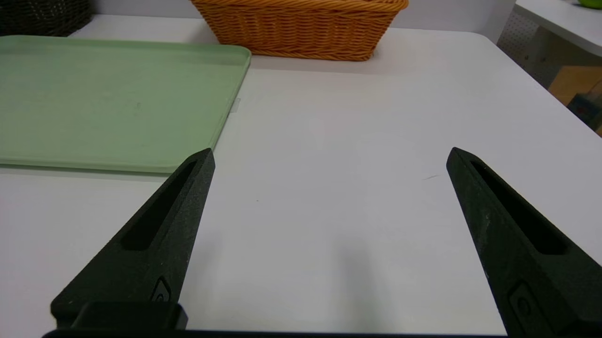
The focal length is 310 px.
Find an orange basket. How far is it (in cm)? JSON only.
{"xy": [331, 29], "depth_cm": 40.6}
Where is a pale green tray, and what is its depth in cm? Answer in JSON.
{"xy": [115, 104], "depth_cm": 33.9}
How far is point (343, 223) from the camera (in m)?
0.231
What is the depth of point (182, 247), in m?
0.088
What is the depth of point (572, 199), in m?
0.257
